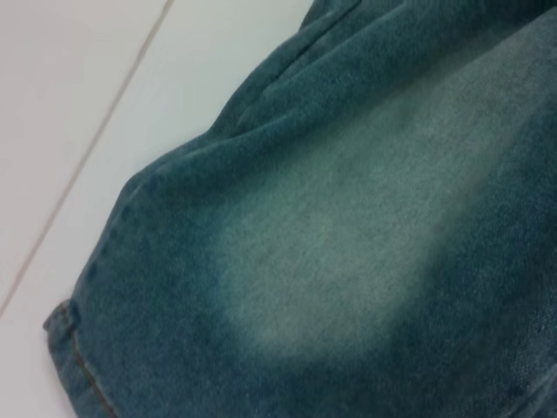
> From where the camera stands, is pixel (125, 55) or pixel (381, 324) closer?
pixel (381, 324)
> If you stretched a string from pixel (398, 216) straight to pixel (381, 324), how long would it be (cm)?
4.7
> Please tell me whether pixel (246, 224) or pixel (248, 37) is farther from the camera.
pixel (248, 37)
> Which is nearer to the camera, would you say: pixel (543, 321) or pixel (398, 216)?
pixel (543, 321)
> What is the depth value of pixel (36, 365) (cm)?
28.4
